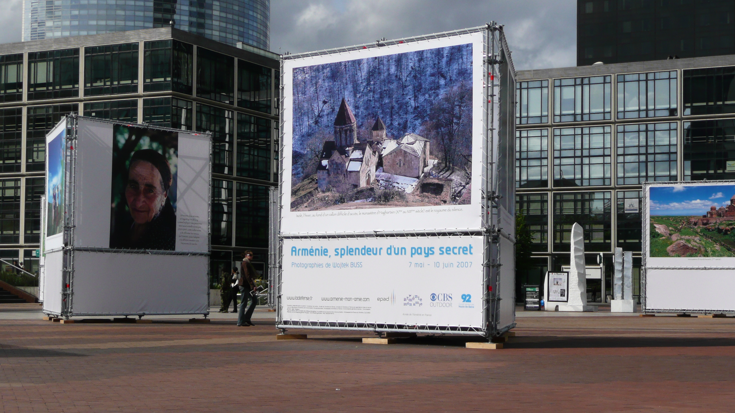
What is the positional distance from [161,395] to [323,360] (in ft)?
14.5

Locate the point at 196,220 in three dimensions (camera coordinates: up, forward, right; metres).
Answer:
(-0.38, 25.54, -4.55)

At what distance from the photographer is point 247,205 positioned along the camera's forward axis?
77388mm

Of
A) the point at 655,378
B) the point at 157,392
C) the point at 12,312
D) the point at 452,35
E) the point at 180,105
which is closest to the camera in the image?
the point at 157,392

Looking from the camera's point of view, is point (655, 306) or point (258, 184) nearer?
point (655, 306)

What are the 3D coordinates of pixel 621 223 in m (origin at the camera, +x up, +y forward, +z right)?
(-1.38, 78.67, 21.03)

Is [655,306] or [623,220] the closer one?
[655,306]

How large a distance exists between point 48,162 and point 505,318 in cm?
1504

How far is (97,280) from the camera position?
23.8 meters

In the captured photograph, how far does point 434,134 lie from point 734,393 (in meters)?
7.81

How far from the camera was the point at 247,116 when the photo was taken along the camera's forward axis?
77.4m

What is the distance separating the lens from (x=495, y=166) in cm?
1592

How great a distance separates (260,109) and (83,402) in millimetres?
71255

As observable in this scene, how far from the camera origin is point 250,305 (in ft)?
74.7

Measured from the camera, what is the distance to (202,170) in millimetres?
25751

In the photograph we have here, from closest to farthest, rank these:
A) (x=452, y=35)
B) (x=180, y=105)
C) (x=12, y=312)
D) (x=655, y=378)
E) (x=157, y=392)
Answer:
(x=157, y=392) < (x=655, y=378) < (x=452, y=35) < (x=12, y=312) < (x=180, y=105)

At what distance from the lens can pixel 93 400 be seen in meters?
8.53

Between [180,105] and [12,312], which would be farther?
[180,105]

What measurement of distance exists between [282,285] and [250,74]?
61.8 m

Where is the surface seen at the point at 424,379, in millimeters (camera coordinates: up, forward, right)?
(-1934, 10643, 635)

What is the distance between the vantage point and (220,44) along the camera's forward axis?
73929mm

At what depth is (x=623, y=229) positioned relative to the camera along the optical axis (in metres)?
78.6

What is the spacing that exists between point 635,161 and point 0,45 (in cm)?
5195
